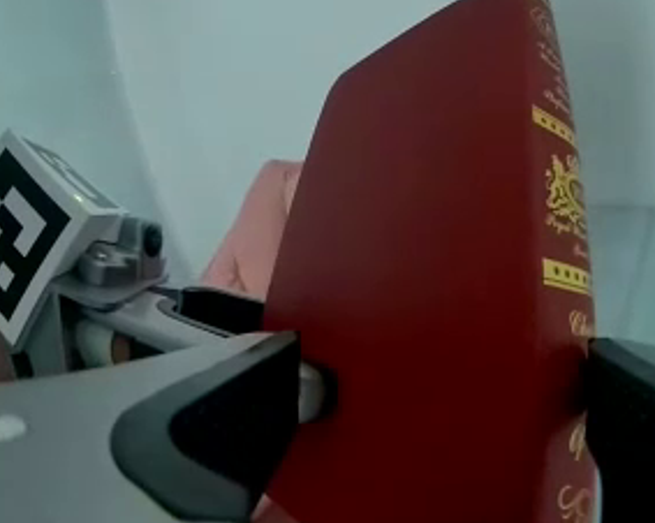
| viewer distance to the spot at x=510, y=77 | 10 cm |
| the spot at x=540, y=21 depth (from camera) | 10 cm |
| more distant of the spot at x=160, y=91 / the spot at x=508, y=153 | the spot at x=160, y=91 |
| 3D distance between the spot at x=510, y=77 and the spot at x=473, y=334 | 9 cm |
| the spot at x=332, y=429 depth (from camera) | 13 cm |
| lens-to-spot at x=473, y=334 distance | 10 cm |
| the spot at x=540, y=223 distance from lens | 9 cm |
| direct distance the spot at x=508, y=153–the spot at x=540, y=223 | 3 cm |
